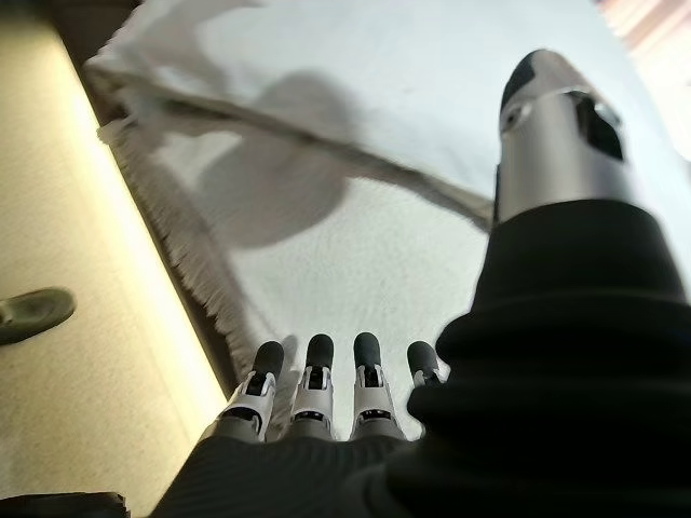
Input: Tell which is farther away: the surface at (328, 98) or the surface at (174, 112).
[A] the surface at (328, 98)
[B] the surface at (174, 112)
Output: B
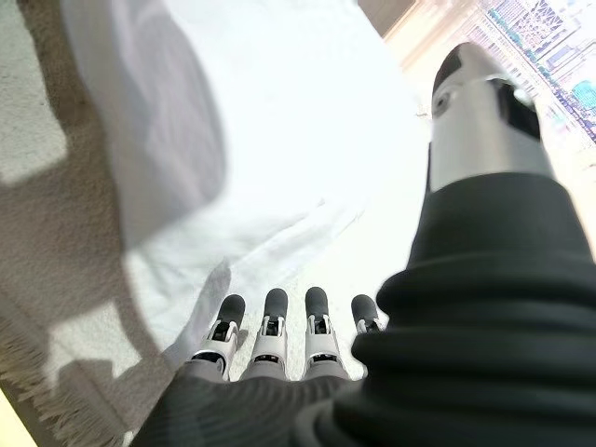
Input: Tell which is farther away: the surface at (93, 186) or the surface at (62, 378).
[A] the surface at (93, 186)
[B] the surface at (62, 378)
Output: A
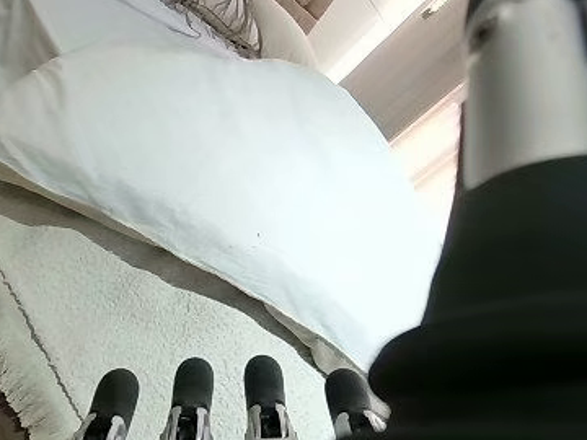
Input: Tell which is farther away: the surface at (235, 36) or the fringed blanket at (87, 295).
[A] the surface at (235, 36)
[B] the fringed blanket at (87, 295)
Output: A
